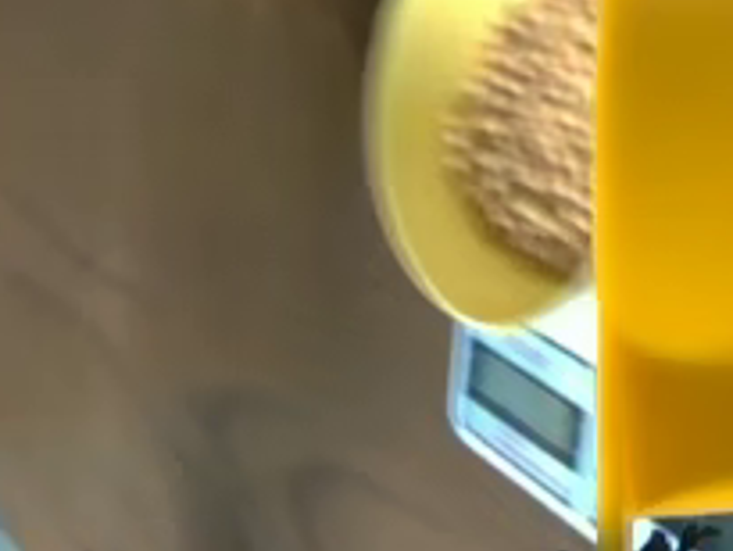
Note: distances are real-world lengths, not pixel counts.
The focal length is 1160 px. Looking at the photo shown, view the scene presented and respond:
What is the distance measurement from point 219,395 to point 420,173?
31.4 cm

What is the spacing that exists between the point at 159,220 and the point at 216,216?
0.071 metres

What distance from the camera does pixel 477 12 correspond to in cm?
35.0

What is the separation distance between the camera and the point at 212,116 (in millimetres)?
637

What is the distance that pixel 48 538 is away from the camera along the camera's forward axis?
871mm

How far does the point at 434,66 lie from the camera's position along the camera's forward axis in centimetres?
35.6

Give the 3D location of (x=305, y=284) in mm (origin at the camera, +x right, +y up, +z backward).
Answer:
(-26, -4, -563)

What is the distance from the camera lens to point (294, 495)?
58.0 centimetres

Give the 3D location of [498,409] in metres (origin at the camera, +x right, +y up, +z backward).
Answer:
(0.049, -0.049, -0.421)

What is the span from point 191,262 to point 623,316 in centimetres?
57.9

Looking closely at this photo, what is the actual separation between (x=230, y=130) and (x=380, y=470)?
204 mm

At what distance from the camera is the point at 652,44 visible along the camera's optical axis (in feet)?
0.322

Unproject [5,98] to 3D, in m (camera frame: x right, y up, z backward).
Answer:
(-0.257, 0.130, -0.909)

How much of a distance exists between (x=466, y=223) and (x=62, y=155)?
0.523 metres

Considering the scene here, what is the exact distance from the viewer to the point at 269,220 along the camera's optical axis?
590mm

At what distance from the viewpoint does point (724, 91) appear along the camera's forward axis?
3.84 inches

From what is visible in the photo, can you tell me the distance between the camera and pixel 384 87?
1.167 feet
